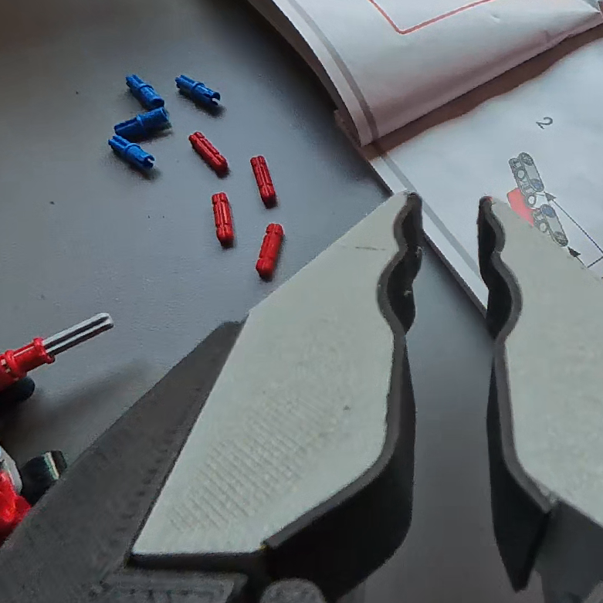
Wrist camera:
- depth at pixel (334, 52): 184 mm
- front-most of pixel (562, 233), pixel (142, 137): Pixel (562, 233)
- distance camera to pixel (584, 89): 193 mm
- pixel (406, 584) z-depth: 147 mm
